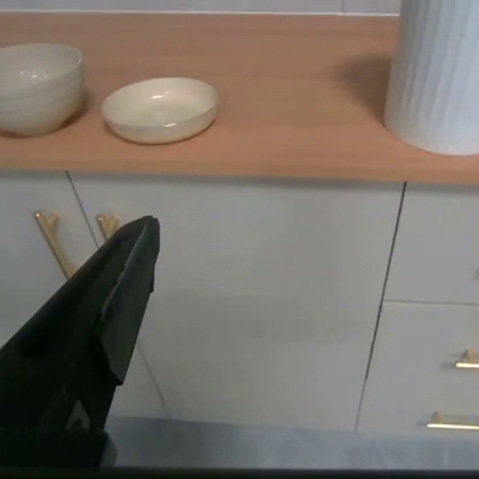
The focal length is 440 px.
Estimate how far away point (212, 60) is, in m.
0.653
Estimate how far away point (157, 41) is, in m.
0.723
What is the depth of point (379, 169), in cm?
42.2
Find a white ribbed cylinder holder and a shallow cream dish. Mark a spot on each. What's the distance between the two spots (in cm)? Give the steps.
White ribbed cylinder holder: pixel (465, 67), depth ~ 38.4 cm
Shallow cream dish: pixel (161, 108), depth ~ 51.5 cm
Gap across the image ~ 30.9 cm
Depth gap = 51.5 - 38.4 = 13.1 cm
Straight-line distance = sqrt(gap across the image**2 + depth gap**2) = sqrt(30.9**2 + 13.1**2) = 33.6 cm
